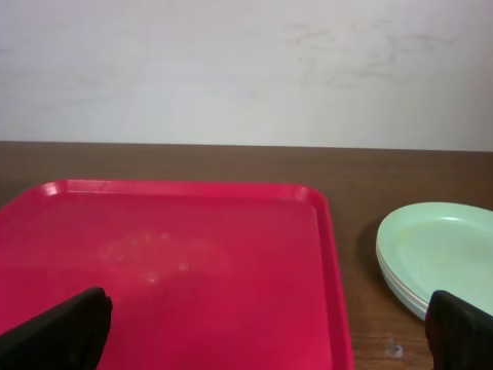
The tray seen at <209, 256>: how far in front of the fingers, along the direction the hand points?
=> 22.1cm
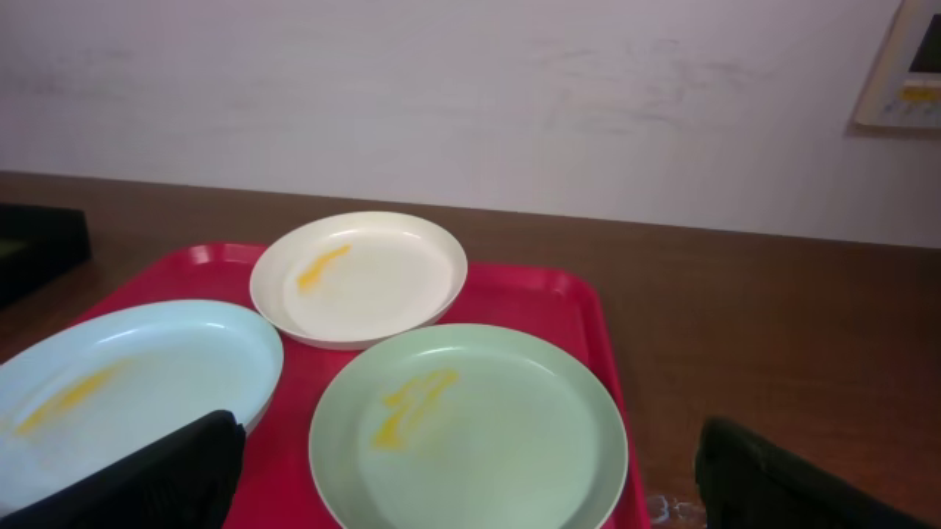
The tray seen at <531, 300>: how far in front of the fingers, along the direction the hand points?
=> 31.1cm
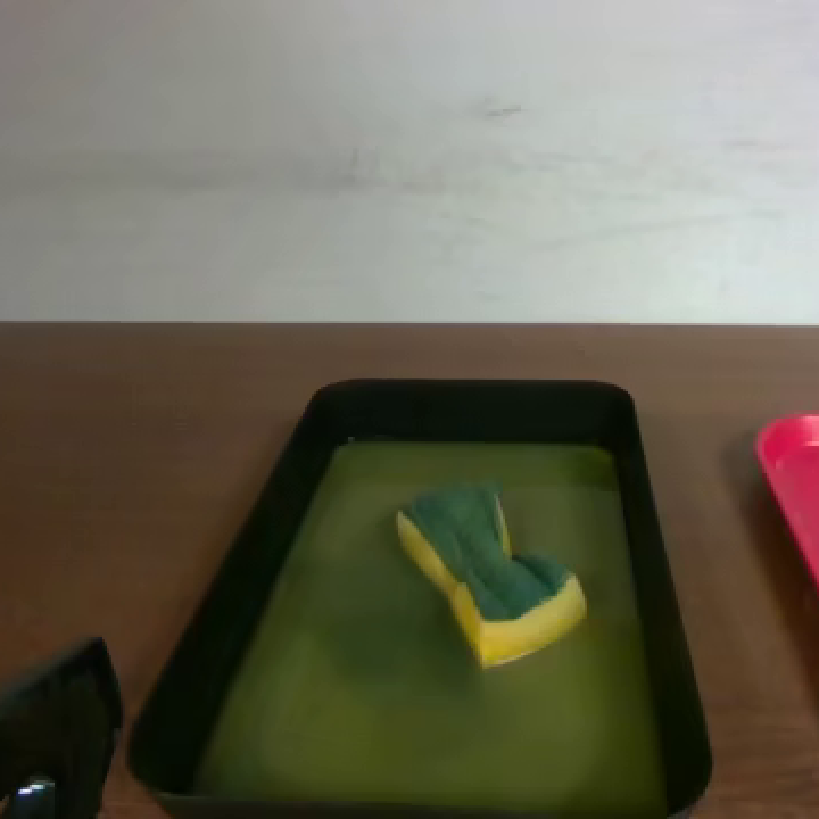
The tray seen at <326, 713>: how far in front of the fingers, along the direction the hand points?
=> 13.8cm
